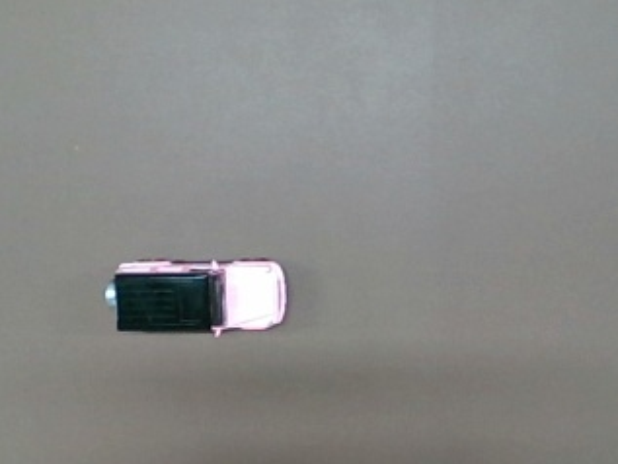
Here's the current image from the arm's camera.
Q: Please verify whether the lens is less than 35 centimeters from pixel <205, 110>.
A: nope
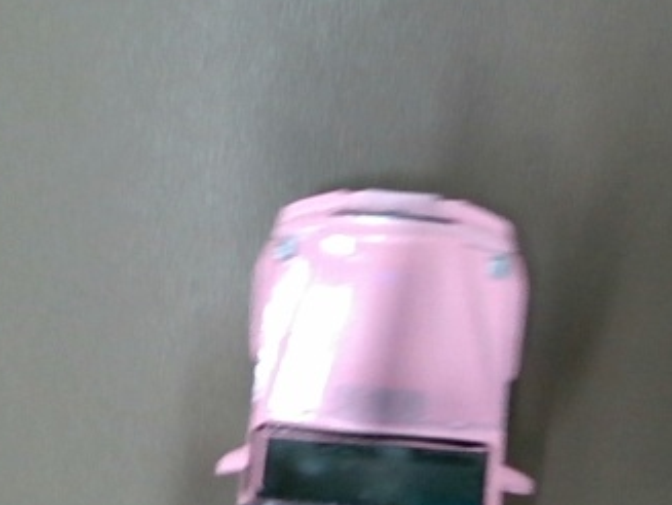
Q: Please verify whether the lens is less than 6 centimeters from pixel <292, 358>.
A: nope
